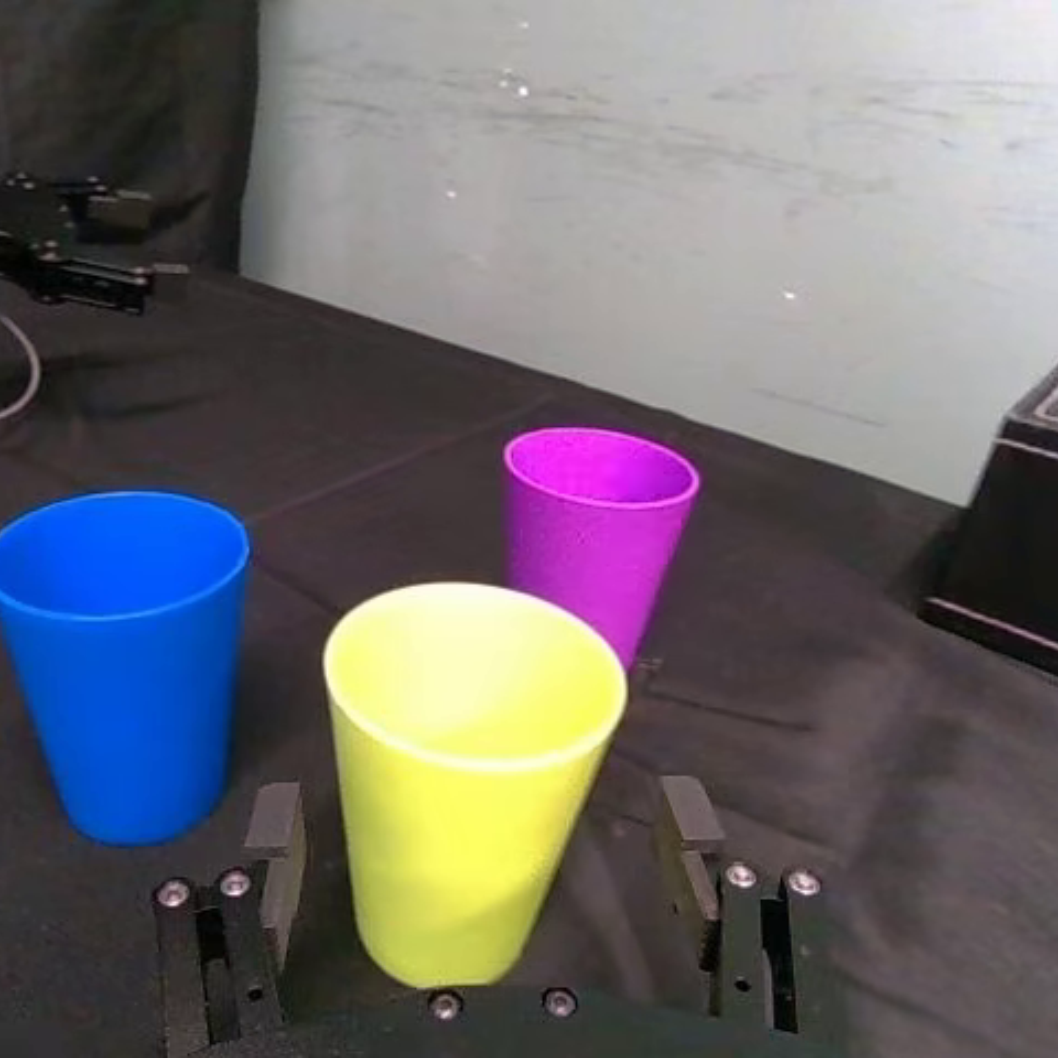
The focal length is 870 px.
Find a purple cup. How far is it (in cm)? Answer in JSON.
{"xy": [598, 543], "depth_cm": 26.5}
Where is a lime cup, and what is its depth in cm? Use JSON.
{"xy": [474, 772], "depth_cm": 15.5}
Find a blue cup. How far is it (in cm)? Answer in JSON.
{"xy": [120, 662], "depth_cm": 19.7}
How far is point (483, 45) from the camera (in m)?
0.886
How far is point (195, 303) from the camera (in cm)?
73.2
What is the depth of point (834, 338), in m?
0.741
